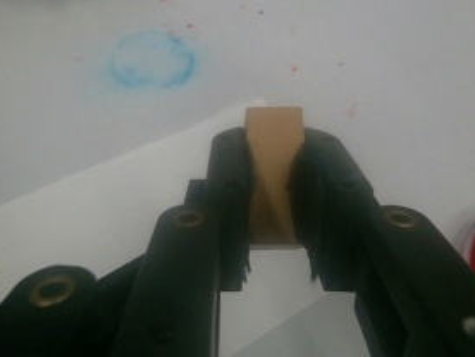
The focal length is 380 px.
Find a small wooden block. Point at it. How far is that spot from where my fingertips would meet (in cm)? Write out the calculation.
Where the fingertips would meet: pixel (271, 171), depth ≈ 11.2 cm
Small wooden block: pixel (274, 123), depth ≈ 9.7 cm
Forward = object depth − fingertip depth = 9.7 − 11.2 = -1.5 cm
Right of the fingertips ≈ 0.0 cm
Down from the fingertips ≈ -1.3 cm
Straight-line distance = √(forward² + right² + down²) = √((-1.5)² + 0.0² + (-1.3)²) = 2.0 cm
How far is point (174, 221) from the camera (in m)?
0.070
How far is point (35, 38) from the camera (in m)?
0.218
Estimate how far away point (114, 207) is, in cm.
17.6
